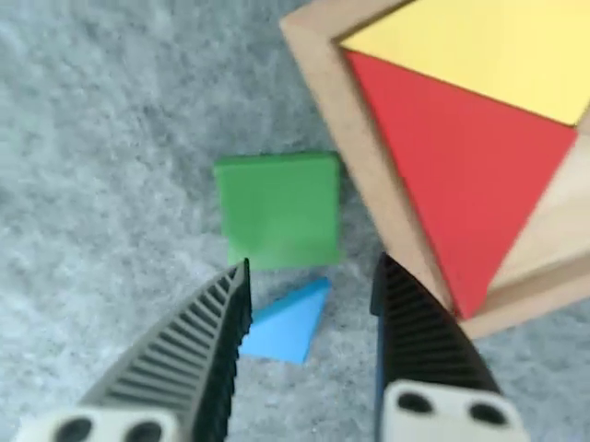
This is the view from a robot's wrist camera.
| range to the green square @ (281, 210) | 12cm |
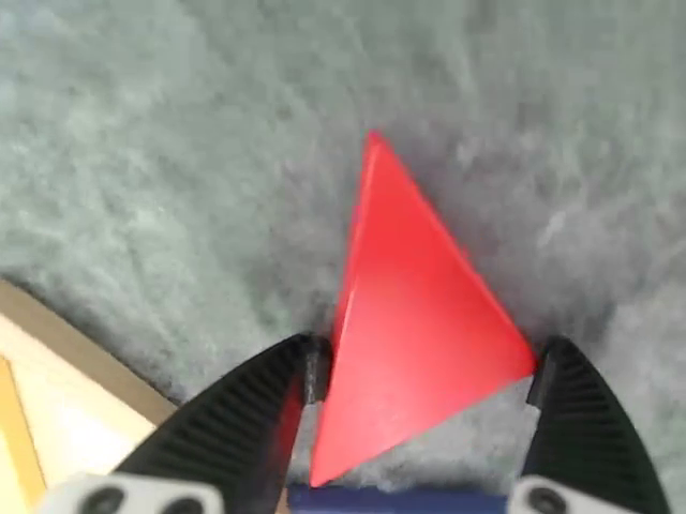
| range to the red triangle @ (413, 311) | 10cm |
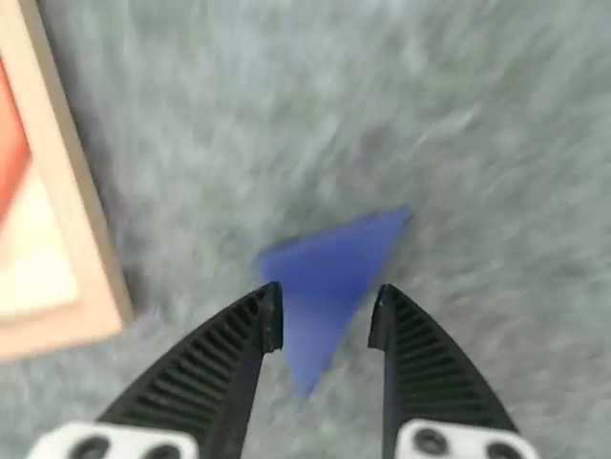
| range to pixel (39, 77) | 12cm |
